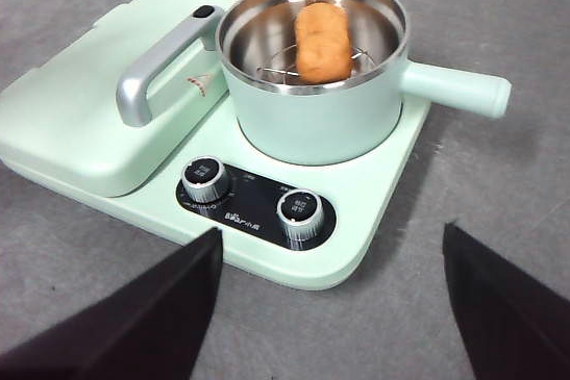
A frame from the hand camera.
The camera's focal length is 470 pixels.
**teleop check: sideways distance from claw to the lid in centimetres?**
Left: 22.7 cm

**teleop check: sideways distance from claw to the orange-brown potato near (x=324, y=61) in centimetres?**
Left: 0.6 cm

**Along the approach vector, what's the offset from the TCP to the lid in centimetres?**
About 26.3 cm

**What forward distance along the approach axis separates the fingertips from the orange-brown potato near (x=324, y=61) in centimetres?**
About 26.0 cm

